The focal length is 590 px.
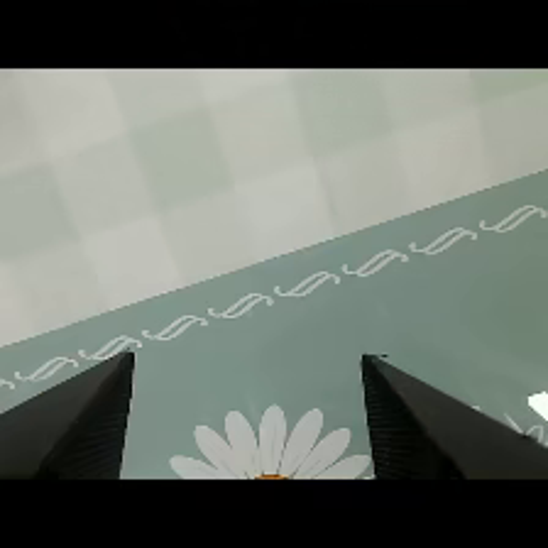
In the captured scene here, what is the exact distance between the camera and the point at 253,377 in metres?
0.30

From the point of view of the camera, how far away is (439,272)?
28.9 centimetres

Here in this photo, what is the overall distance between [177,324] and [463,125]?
165mm

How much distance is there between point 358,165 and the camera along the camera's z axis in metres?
0.27

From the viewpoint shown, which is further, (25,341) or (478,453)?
(25,341)

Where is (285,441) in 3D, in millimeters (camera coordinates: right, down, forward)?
(16, 84, 311)

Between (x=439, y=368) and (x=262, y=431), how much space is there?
0.10 meters

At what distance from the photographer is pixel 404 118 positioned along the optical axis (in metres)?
0.27

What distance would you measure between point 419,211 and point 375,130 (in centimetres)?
4.4

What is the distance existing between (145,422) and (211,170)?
134 millimetres

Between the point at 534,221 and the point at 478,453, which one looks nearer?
the point at 478,453

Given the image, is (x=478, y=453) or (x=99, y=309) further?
(x=99, y=309)

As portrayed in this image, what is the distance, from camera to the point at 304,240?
28.3cm

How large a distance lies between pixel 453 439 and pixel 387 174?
0.21m

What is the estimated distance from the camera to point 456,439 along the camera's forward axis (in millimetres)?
80

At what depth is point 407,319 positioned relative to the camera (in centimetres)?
29.5

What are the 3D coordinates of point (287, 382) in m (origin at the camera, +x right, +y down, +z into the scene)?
(0.016, 0.051, 0.302)

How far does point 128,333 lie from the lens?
29.3 centimetres

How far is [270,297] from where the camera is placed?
11.41 inches

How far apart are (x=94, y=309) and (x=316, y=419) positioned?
0.13 metres

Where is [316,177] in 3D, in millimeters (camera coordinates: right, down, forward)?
(29, -50, 275)
